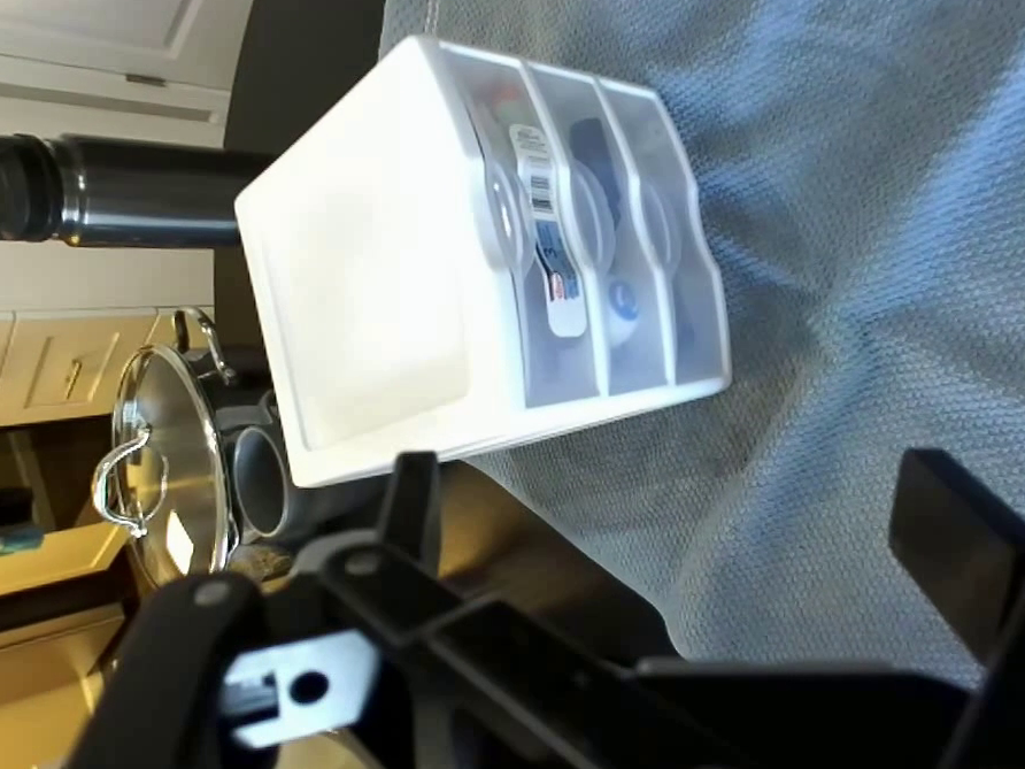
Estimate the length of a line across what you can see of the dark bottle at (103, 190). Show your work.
Actual size ≈ 8.0 cm
Edge pixels: (100, 247), (106, 138)
Apparent size = √((106 - 100)² + (247 - 138)²) = 109 px
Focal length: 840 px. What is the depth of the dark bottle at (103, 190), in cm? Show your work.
Depth = focal length × actual size / apparent size = 840 × 8.0 / 109 = 61.7 cm
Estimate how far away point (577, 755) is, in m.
0.07
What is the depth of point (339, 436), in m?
0.45
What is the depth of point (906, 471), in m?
0.16
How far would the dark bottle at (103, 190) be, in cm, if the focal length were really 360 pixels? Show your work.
Depth = focal length × actual size / apparent size = 360 × 8.0 / 109 = 26.4 cm
